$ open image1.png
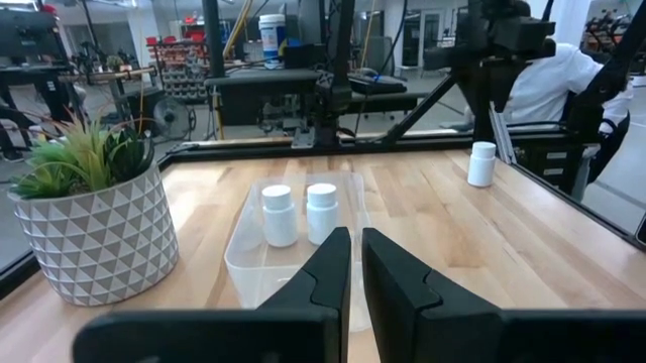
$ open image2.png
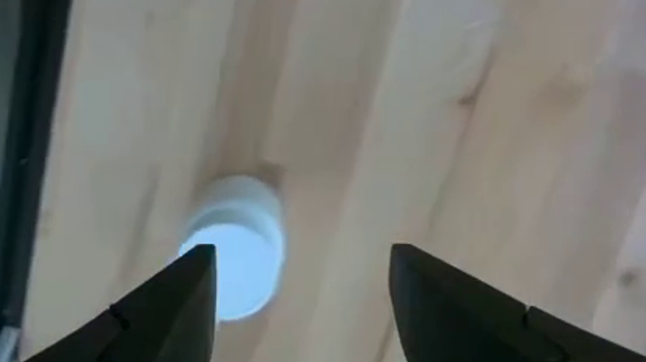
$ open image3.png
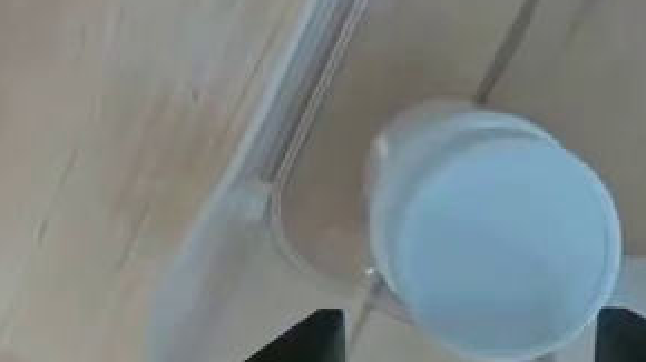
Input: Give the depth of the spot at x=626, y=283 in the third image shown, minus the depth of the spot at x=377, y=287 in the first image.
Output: 9.7 cm
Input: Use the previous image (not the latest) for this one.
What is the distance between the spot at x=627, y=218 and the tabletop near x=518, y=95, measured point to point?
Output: 8.0 cm
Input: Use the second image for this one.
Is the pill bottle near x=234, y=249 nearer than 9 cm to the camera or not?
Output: No
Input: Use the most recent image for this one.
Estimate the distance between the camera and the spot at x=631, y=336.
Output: 9.0 cm
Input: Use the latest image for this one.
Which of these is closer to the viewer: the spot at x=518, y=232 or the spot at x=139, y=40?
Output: The spot at x=518, y=232
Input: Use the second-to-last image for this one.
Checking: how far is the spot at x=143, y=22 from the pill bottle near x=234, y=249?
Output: 11.5 cm
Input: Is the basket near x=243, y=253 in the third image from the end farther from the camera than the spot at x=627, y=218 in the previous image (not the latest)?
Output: Yes
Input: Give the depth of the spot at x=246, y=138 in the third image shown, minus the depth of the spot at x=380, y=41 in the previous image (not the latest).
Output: -4.8 cm
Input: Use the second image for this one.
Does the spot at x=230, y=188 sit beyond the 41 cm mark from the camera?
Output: No
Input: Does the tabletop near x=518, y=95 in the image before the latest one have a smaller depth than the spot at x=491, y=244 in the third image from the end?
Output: Yes
